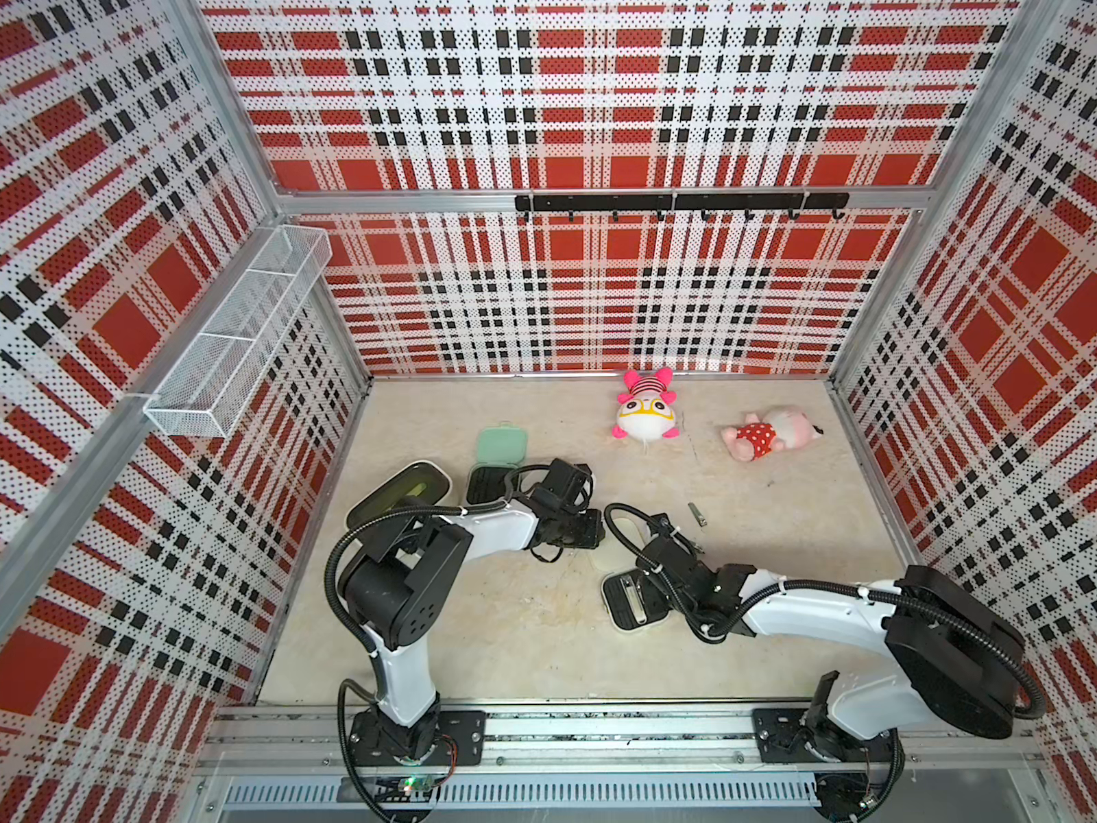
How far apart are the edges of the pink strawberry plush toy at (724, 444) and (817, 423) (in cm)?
20.3
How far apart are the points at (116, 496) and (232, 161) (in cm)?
55.9
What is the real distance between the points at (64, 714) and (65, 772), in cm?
6.3
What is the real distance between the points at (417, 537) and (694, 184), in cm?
76.9
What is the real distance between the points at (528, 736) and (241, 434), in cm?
67.6
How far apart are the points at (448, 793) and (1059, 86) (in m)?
1.31
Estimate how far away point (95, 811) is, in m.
0.59
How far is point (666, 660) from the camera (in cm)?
82.2
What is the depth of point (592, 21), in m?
0.72
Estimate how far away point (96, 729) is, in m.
0.59
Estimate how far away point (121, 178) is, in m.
0.62
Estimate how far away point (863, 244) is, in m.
1.01
